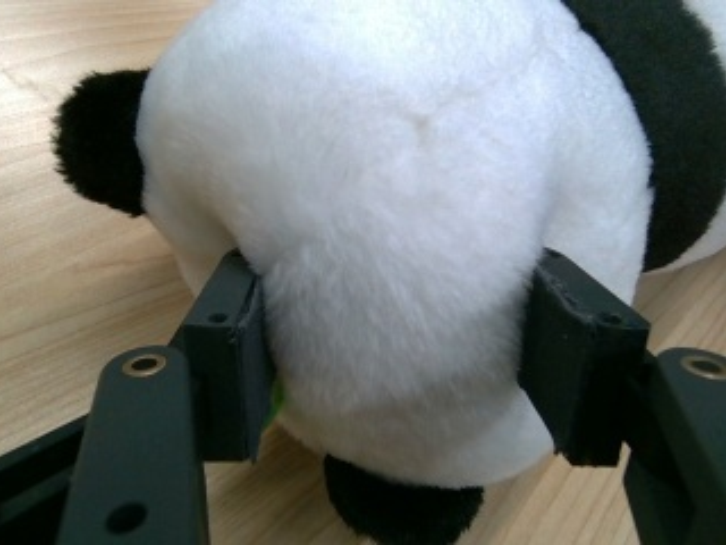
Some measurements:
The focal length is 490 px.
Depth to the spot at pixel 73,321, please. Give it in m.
Maybe 0.142 m.

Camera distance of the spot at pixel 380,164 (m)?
It's roughly 0.090 m from the lens.

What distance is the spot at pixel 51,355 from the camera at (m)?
Depth: 0.134 m.

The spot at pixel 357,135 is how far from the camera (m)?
It's roughly 0.090 m from the lens.

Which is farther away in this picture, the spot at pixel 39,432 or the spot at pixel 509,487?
The spot at pixel 509,487 is further away.

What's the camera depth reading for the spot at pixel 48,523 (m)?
About 0.063 m.

